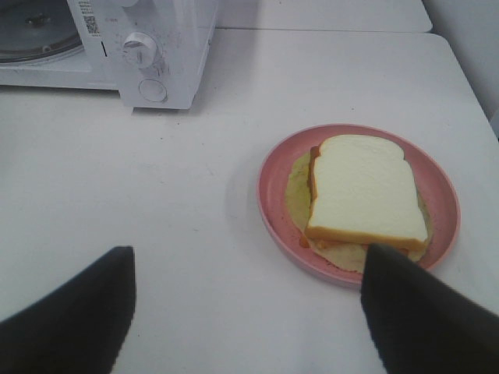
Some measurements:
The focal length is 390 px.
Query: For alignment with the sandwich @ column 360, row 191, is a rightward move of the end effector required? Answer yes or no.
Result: yes
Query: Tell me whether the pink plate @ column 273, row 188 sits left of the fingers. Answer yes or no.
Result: no
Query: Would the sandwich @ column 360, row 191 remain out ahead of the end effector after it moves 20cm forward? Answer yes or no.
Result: yes
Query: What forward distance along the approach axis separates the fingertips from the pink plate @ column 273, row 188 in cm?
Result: ~30.9cm
